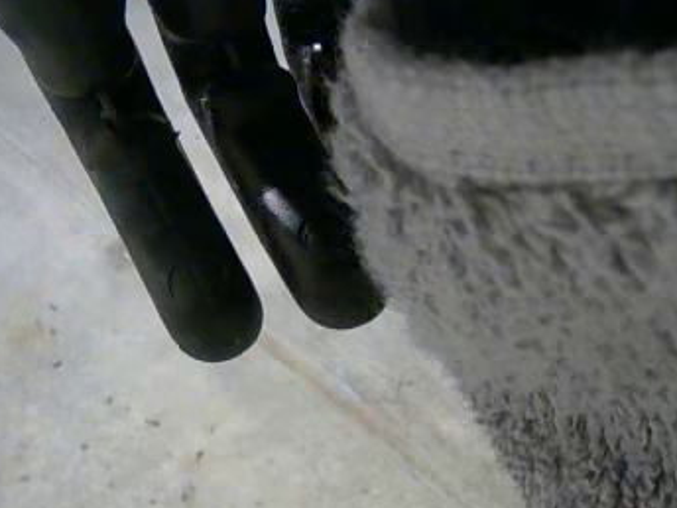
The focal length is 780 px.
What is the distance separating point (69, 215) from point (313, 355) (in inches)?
14.20

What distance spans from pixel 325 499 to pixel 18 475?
307 mm

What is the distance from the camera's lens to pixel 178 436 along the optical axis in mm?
776

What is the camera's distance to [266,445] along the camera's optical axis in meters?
0.756

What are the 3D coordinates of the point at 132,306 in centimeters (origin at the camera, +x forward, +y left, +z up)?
(87.4, 22.3, -5.9)

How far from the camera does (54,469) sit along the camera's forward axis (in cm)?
77.6

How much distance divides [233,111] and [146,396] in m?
0.713

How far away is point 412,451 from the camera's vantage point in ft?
2.394

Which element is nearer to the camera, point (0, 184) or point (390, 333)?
point (390, 333)

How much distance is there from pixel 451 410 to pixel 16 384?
0.456m

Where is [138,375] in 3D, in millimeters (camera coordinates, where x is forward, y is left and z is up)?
(824, 206, -127)

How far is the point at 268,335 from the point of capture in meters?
0.828

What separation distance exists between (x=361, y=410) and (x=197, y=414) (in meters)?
0.165

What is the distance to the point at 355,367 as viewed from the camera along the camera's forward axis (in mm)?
793

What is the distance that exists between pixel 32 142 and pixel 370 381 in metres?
0.560

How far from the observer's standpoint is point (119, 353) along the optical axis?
0.844 meters

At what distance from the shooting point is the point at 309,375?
794 millimetres

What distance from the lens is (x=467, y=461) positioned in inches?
28.19

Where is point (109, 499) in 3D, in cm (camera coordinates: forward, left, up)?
(74.9, 21.9, -23.5)
